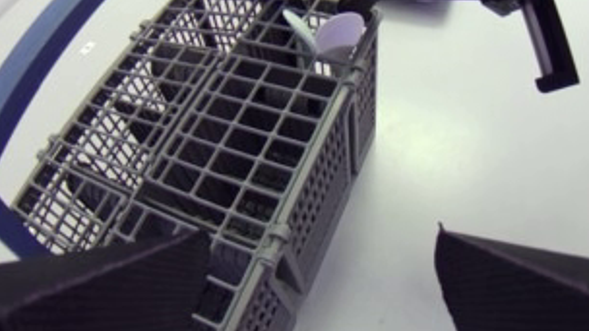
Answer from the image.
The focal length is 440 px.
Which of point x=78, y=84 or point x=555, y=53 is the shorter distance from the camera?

point x=555, y=53

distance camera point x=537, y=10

16.1cm

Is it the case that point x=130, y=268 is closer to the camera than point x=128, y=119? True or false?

true

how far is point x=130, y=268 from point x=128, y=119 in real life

17.6cm

